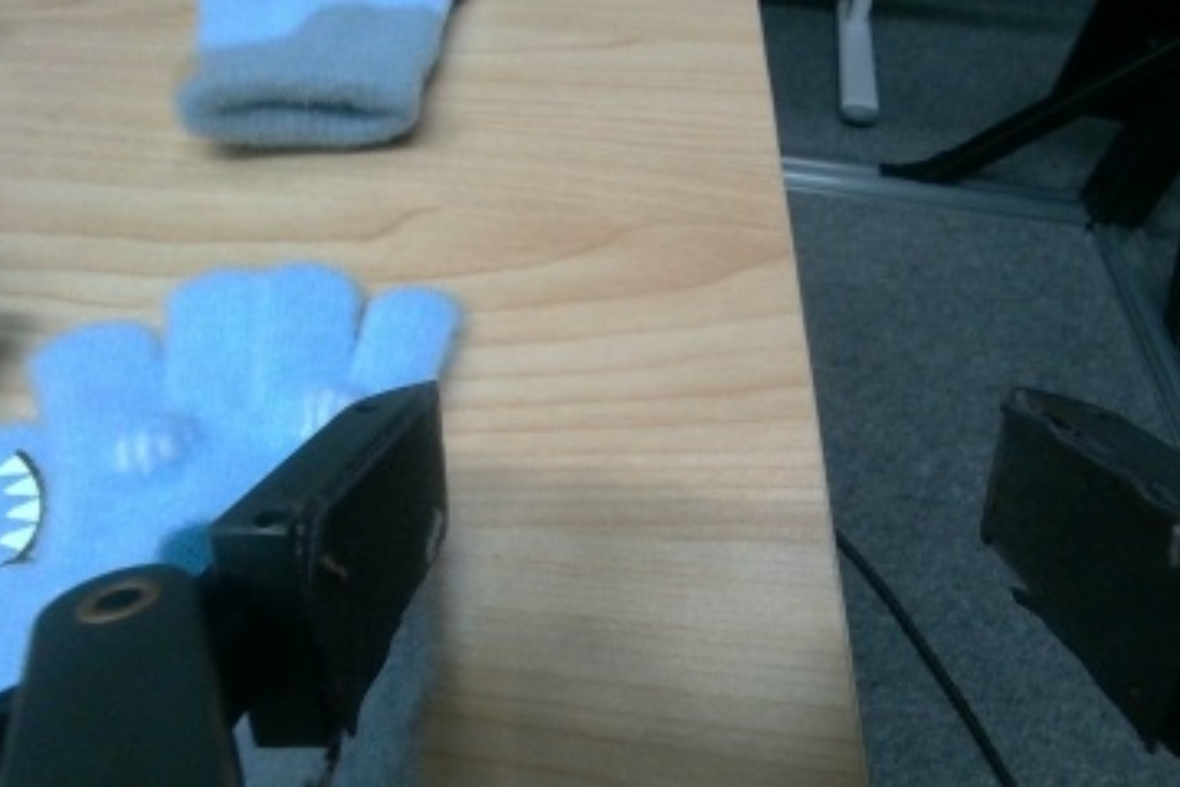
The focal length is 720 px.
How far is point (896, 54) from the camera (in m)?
1.52
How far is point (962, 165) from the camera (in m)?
1.16
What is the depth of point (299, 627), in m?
0.06
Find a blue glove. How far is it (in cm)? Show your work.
Pixel: (319, 63)
Edges: (191, 73), (431, 73)
Apparent size = 431 - 191 = 240 px
Actual size ≈ 5.8 cm
Depth = focal length · actual size / apparent size = 720 · 5.8 / 240 = 17.4 cm
